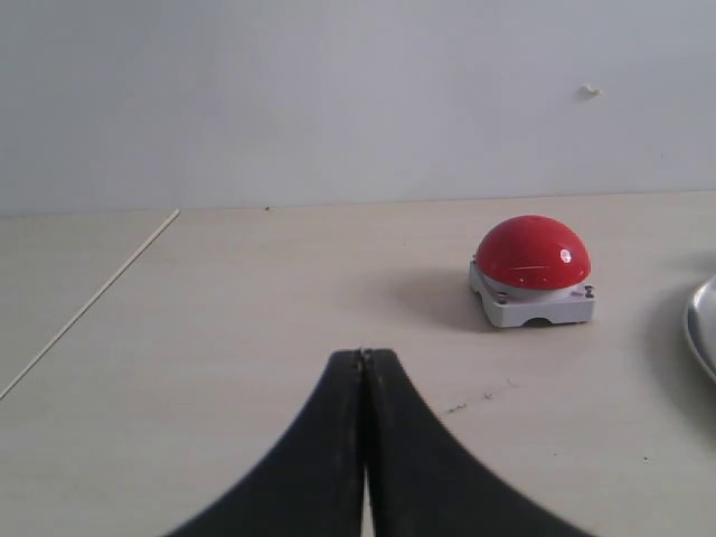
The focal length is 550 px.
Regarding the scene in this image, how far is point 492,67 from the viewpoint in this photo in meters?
0.62

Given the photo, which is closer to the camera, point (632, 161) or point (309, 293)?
point (309, 293)

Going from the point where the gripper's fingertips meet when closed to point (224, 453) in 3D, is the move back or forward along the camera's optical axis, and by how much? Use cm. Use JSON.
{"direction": "forward", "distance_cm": 25.0}

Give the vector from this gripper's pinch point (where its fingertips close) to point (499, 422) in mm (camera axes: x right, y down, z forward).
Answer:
(94, 88, 251)

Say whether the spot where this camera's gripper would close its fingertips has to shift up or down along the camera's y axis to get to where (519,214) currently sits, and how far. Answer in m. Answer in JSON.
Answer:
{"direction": "up", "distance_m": 0.066}

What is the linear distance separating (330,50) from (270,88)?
86 mm

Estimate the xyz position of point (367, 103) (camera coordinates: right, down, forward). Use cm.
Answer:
(1.3, -16.6, 65.1)

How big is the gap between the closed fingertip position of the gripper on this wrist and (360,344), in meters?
0.34

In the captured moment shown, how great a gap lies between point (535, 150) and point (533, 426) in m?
0.39

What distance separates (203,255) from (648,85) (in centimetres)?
52.8

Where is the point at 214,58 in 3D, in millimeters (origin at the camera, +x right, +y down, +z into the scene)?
(-165, -215, 643)

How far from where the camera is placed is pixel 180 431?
39.2 centimetres

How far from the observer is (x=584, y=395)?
0.38 meters

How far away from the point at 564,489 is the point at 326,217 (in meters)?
0.44

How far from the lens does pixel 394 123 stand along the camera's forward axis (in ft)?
2.17

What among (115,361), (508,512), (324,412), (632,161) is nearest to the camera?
(508,512)

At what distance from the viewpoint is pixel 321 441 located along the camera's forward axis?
3.15 inches

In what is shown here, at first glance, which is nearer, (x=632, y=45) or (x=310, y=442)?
(x=310, y=442)

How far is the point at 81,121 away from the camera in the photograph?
70.1 centimetres

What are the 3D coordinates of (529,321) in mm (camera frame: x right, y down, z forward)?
(144, 65, 459)

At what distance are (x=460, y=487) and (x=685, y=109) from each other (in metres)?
0.68

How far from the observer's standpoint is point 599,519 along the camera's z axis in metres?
0.30

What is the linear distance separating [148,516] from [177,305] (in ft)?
0.77

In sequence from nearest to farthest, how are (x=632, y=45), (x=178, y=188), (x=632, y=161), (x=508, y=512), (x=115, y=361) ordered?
(x=508, y=512)
(x=115, y=361)
(x=632, y=45)
(x=632, y=161)
(x=178, y=188)

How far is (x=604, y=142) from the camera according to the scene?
0.65 metres

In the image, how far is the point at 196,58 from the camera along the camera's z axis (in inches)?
25.41

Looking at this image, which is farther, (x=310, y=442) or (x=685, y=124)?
(x=685, y=124)
